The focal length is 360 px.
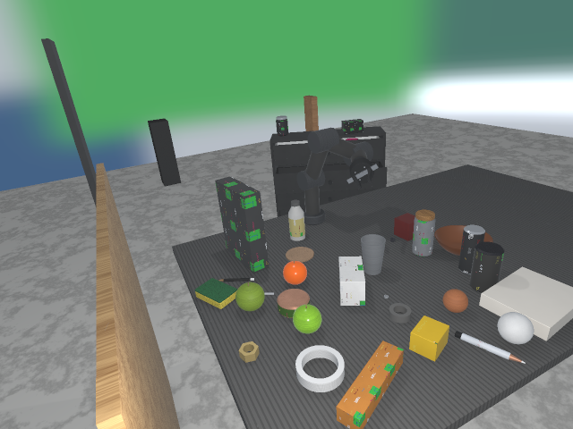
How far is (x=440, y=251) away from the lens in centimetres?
114.3

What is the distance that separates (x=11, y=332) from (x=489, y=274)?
89.39 inches

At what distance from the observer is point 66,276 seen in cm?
239.4

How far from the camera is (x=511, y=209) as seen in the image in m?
1.369

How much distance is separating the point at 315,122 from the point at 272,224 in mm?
1301

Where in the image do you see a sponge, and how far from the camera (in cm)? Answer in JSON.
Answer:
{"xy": [216, 293], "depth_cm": 99.2}

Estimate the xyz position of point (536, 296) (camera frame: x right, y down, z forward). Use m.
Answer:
(0.595, 0.195, 0.861)

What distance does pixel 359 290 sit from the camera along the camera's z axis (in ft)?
3.015

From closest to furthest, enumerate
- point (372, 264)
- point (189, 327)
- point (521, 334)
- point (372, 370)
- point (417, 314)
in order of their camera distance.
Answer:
point (372, 370) < point (521, 334) < point (417, 314) < point (372, 264) < point (189, 327)

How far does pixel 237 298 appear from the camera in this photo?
93.0 cm

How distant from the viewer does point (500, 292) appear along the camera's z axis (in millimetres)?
883

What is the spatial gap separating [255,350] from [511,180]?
143.6cm

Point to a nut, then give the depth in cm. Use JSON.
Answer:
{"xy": [250, 355], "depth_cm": 79.0}

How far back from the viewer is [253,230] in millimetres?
1060

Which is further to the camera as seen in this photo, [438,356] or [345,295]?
[345,295]

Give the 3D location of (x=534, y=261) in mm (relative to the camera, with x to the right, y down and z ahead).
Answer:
(721, 137, 1054)

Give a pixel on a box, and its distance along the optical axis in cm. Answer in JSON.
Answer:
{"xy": [429, 338], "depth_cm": 75.3}

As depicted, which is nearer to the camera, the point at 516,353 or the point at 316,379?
the point at 316,379

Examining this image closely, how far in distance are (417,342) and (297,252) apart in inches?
20.31

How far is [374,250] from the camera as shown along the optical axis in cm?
101.2
